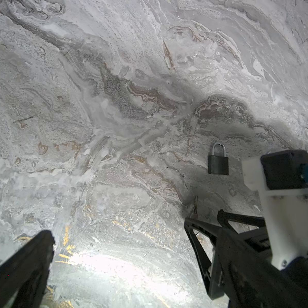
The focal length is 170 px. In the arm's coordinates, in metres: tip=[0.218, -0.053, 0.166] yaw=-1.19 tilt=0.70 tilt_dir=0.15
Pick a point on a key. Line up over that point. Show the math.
Key: pixel (195, 204)
Spot straight below the gripper: (113, 207)
Gap right in the picture ≈ 0.126 m
Gap up in the picture ≈ 0.001 m
Picture right, in the arm's axes = (cos(yaw), sin(yaw)) = (cos(-1.19), sin(-1.19)) = (0.372, -0.928)
Picture up, in the arm's axes = (-sin(yaw), cos(yaw)) = (0.928, 0.372)
Move = gap right × picture right + gap up × picture up = 0.126 × (0.372, -0.928) + 0.001 × (0.928, 0.372) = (0.048, -0.117) m
Target = tip + move = (0.218, -0.053) + (0.048, -0.117) = (0.266, -0.170) m
Distance to move = √(0.048² + (-0.117)²) = 0.126 m
Lined up before the move (within 0.02 m)? 0.126 ≥ 0.02, so no
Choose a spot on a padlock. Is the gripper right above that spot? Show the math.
Padlock: pixel (218, 165)
Spot straight below the gripper: (113, 207)
Gap right in the picture ≈ 0.164 m
Gap up in the picture ≈ 0.057 m
Picture right, in the arm's axes = (cos(yaw), sin(yaw)) = (cos(-1.19), sin(-1.19)) = (0.372, -0.928)
Picture up, in the arm's axes = (-sin(yaw), cos(yaw)) = (0.928, 0.372)
Move = gap right × picture right + gap up × picture up = 0.164 × (0.372, -0.928) + 0.057 × (0.928, 0.372) = (0.114, -0.131) m
Target = tip + move = (0.218, -0.053) + (0.114, -0.131) = (0.332, -0.184) m
Distance to move = √(0.114² + (-0.131)²) = 0.174 m
Lined up (within 0.02 m)? 0.174 ≥ 0.02, so no
